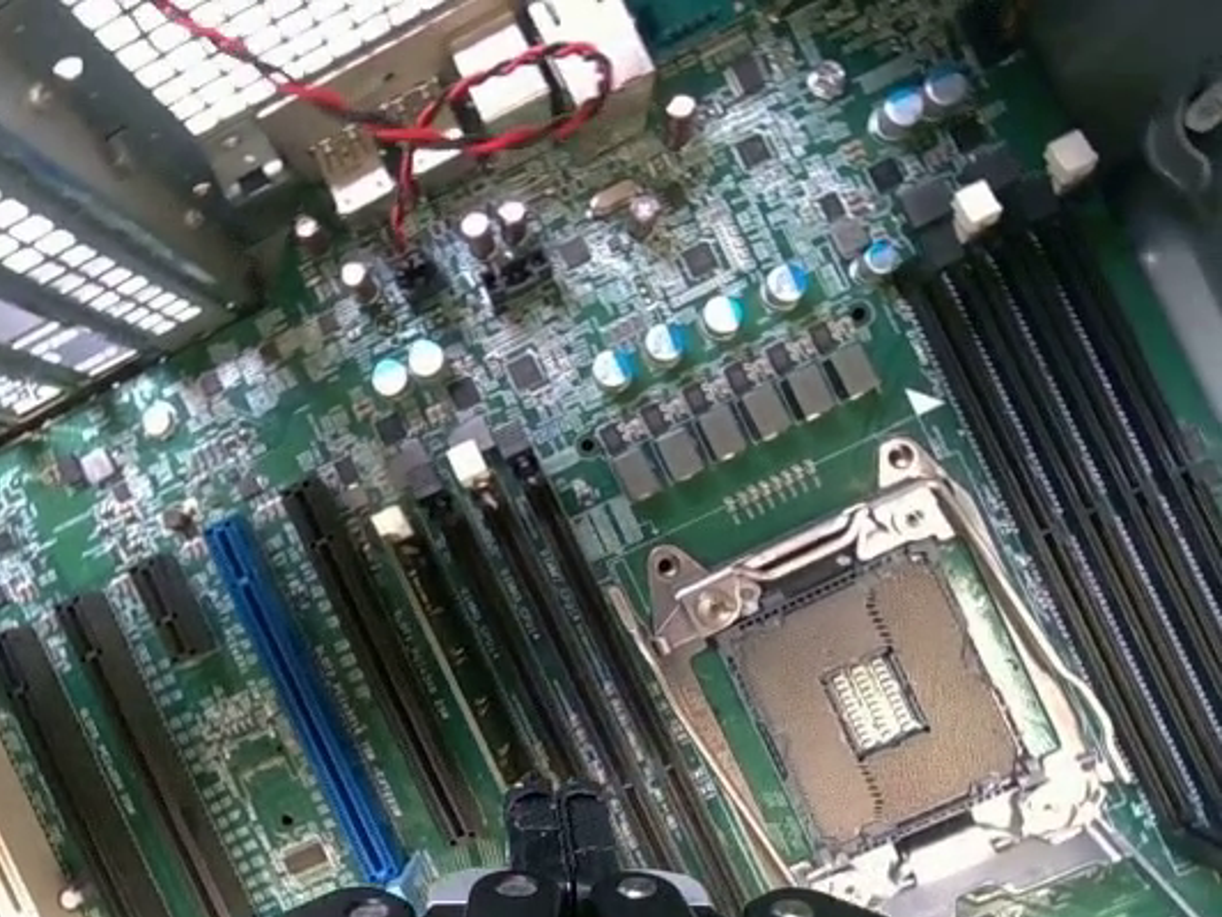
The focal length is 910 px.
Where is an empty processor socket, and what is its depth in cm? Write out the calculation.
Pixel: (876, 692)
Edges: (820, 587), (930, 819)
Span in pixels = √((930 − 820)² + (819 − 587)²) = 257 px
Real span ≈ 5.7 cm
Depth = focal length × real span / span in pixels = 910 × 5.7 / 257 = 20.2 cm
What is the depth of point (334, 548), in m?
0.201
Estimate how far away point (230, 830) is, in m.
0.218
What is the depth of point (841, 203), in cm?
19.9
